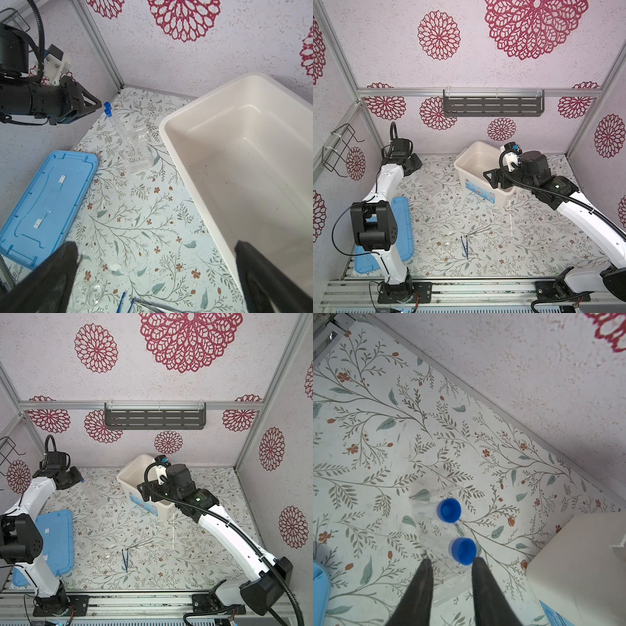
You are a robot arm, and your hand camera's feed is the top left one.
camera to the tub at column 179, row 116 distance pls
Approximately 36.1 centimetres

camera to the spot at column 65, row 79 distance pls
Approximately 33.6 centimetres

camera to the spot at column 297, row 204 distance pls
Approximately 36.1 centimetres

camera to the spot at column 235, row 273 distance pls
Approximately 20.2 centimetres

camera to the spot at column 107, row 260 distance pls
Approximately 42.7 centimetres

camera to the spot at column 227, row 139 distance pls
Approximately 45.8 centimetres

